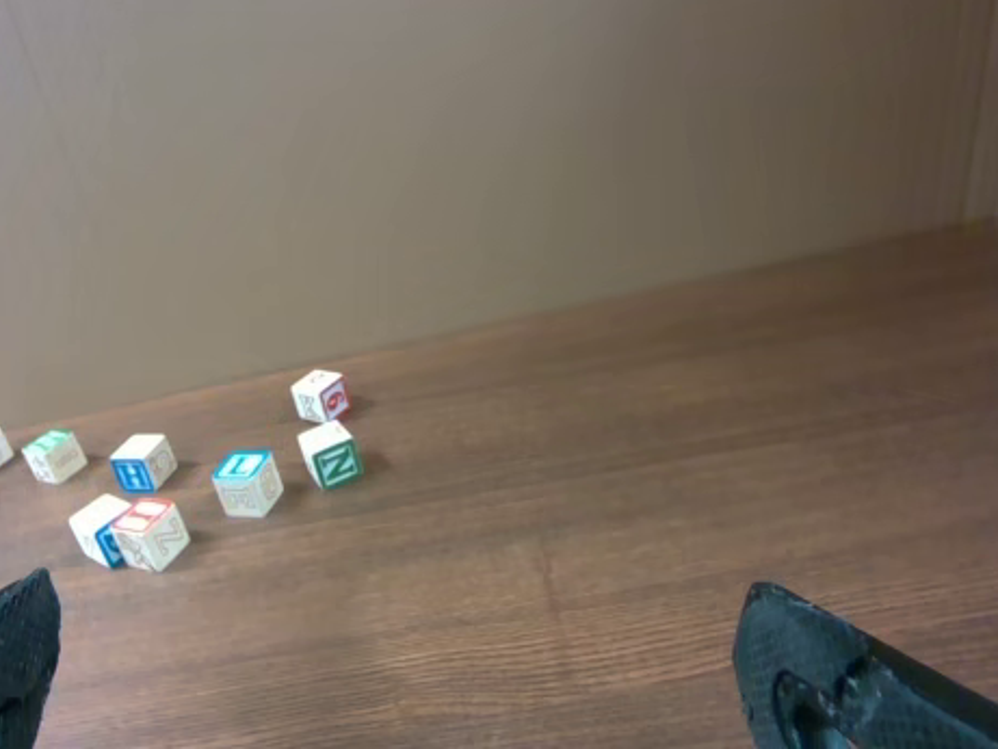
To tow the airplane cube at pixel (247,485) further from the centre of the photo, which side of it should the rope be tied to, right or left?
left
Which way should a virtual pan shift the view, left or right, so that the airplane cube at pixel (247,485) drifts toward the edge?
right
